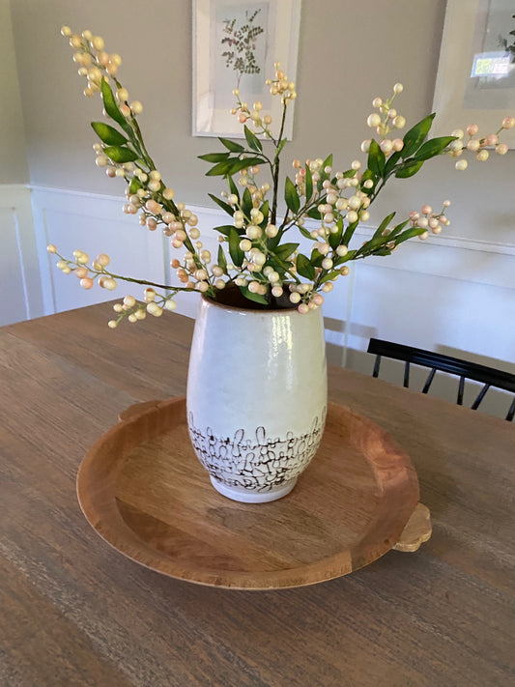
Query: I'm about to grab the white ceramic vase. How wide is it in cm? A rough figure will do. Reply in plain English.
Result: From the image, the width of the white ceramic vase is estimated at 17 cm.
Query: The round wood tray: how long in cm? A rough figure will do. Reply in plain English.
Result: The maximum extent of the round wood tray is roughly 46 cm.
